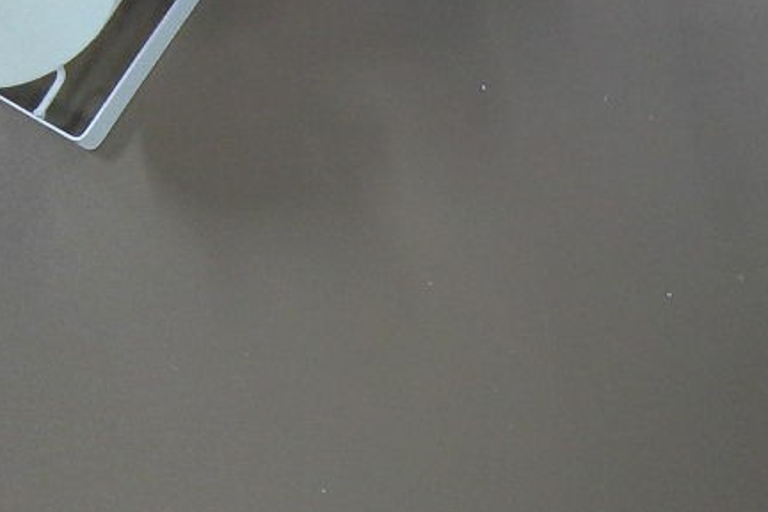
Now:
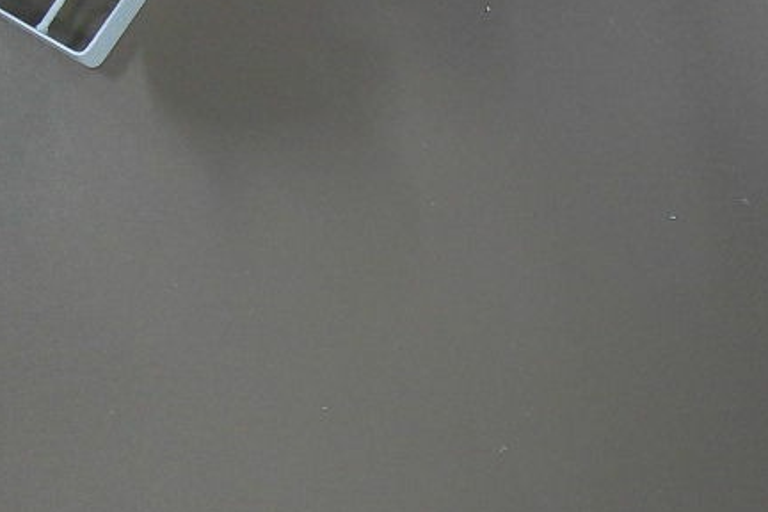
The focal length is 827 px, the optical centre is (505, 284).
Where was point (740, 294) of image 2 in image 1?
[737, 372]
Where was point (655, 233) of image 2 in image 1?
[651, 311]
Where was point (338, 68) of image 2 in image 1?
[334, 148]
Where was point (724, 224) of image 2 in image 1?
[720, 302]
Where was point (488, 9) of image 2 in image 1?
[483, 88]
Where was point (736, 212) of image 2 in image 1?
[732, 289]
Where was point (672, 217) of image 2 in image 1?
[668, 295]
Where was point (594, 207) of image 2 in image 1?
[590, 285]
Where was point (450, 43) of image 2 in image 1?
[446, 122]
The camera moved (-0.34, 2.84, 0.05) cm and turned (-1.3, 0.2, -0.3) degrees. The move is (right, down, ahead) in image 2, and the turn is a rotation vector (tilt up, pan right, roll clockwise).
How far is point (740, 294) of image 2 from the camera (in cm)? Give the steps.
Same point in image 1: (737, 372)
Lens distortion: small
Corrected for the turn = (737, 372) rotated by (1.3, -0.2, 0.3) degrees = (733, 354)
Parallax in y = 354 − 294 = 60 px
Pixels from centre = 354 − 284 = 70 px
Depth = (focal length × move down − pixels from centre × move ahead) ÷ parallax = (827 × 2.84 − 70 × 0.05) ÷ 60 = (2348.68 − 3.5) ÷ 60 = 2345.18 ÷ 60 = 39.1 cm
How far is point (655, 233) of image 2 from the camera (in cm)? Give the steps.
Same point in image 1: (651, 311)
Lens distortion: small
Corrected for the turn = (651, 311) rotated by (1.3, -0.2, 0.3) degrees = (648, 293)
Parallax in y = 293 − 233 = 60 px
Pixels from centre = 293 − 284 = 9 px
Depth = (focal length × move down − pixels from centre × move ahead) ÷ parallax = (827 × 2.84 − 9 × 0.05) ÷ 60 = (2348.68 − 0.45) ÷ 60 = 2348.23 ÷ 60 = 39.1 cm
